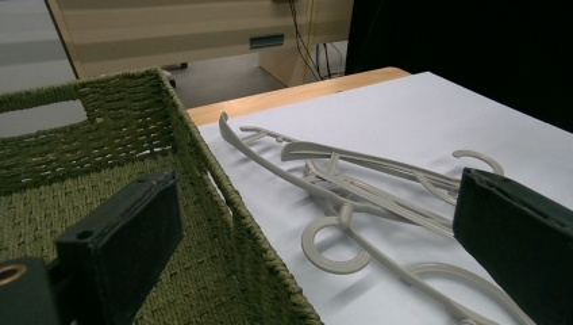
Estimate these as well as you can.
Query: How far away does the surface at column 160, row 263 sit from the point where this was shot, in millimetres?
Result: 80
Query: Let me know the depth of the surface at column 268, row 275. I need it in millimetres.
Result: 160
Query: How far away does the surface at column 157, row 58 sit from the point where this was shot, in millimetres?
Result: 1358
Query: Tell me the distance from the viewpoint to the surface at column 389, row 205. I need it in millimetres.
Result: 330
Query: The surface at column 60, row 25 is how far from the camera, in millimetres?
Result: 1097
Query: Tell me the distance from the viewpoint to the surface at column 184, row 76. I need it in millimetres.
Result: 2005
Query: Looking at this photo, what's the depth of the surface at column 308, row 72, in millimetres?
Result: 1895
